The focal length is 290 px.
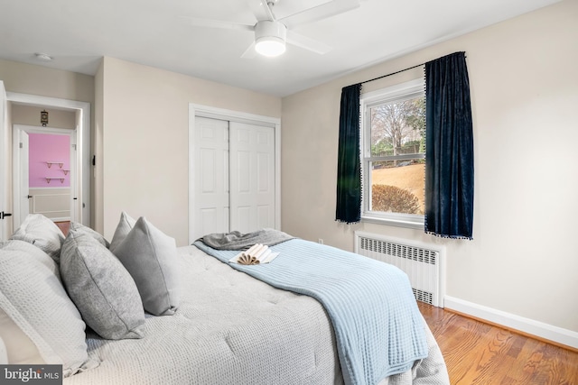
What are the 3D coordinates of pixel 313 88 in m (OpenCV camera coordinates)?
(0.35, -1.44, 4.05)

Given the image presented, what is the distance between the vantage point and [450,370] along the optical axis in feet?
6.17

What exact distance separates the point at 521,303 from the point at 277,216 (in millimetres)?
3125

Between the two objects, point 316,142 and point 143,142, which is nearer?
point 143,142

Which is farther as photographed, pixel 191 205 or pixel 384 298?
pixel 191 205

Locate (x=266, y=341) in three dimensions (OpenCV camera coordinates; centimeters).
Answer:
(-8, 56, 109)

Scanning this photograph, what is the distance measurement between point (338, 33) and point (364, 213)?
77.6 inches

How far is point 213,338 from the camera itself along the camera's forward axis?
3.45 feet

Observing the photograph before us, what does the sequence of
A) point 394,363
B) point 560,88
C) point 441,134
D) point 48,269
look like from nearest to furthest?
1. point 48,269
2. point 394,363
3. point 560,88
4. point 441,134

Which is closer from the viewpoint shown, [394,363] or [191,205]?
[394,363]

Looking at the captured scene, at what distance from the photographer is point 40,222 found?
147 centimetres

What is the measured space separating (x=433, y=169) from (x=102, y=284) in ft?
8.94

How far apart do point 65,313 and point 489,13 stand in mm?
3226

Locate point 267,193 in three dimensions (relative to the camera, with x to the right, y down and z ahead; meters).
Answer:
(-0.33, 0.01, 4.56)

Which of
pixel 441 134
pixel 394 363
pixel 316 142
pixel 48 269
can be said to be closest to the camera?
pixel 48 269

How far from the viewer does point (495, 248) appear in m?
2.48

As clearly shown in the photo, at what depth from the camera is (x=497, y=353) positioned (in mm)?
2062

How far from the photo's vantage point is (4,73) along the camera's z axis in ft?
9.98

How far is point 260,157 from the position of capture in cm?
447

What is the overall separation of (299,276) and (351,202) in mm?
1993

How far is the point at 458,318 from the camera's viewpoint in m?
2.59

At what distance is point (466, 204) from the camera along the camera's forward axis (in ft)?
8.29

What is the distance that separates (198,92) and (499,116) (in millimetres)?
3260
